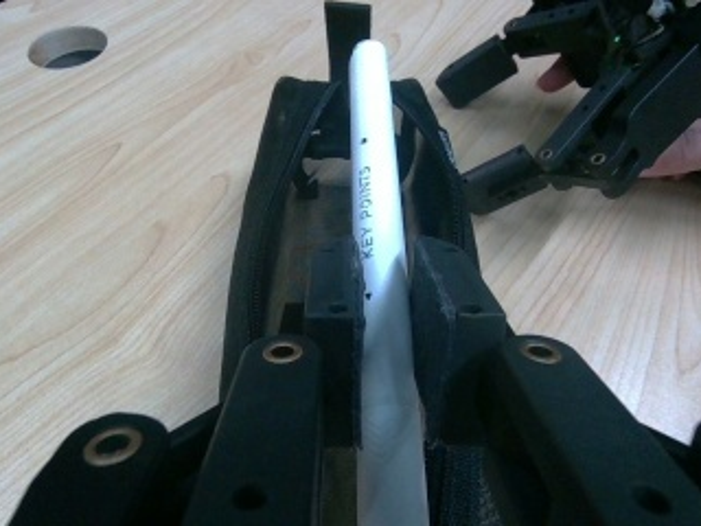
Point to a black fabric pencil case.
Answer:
(266, 264)

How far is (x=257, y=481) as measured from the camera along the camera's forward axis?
0.051 meters

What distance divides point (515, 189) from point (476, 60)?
9.1cm

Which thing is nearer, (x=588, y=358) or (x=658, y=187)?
(x=588, y=358)

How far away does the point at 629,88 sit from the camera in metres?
0.180

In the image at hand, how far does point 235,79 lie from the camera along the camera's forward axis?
286 millimetres

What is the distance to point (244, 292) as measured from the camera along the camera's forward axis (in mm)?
110

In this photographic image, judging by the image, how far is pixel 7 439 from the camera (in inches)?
6.55

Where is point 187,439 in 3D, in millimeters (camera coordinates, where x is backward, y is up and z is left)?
(-66, -25, 23)

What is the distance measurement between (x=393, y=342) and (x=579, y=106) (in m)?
0.146

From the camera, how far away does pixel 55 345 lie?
0.187 metres

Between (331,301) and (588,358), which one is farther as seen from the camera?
(588,358)

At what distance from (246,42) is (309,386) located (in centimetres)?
29.8

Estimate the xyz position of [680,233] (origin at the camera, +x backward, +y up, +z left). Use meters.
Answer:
(-0.231, 0.014, -0.159)

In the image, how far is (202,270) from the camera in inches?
8.21

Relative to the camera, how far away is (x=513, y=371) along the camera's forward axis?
0.070m

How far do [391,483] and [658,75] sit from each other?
0.169m

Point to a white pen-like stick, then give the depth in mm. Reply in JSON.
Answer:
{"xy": [371, 187], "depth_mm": 133}

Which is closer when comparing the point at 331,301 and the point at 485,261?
the point at 331,301
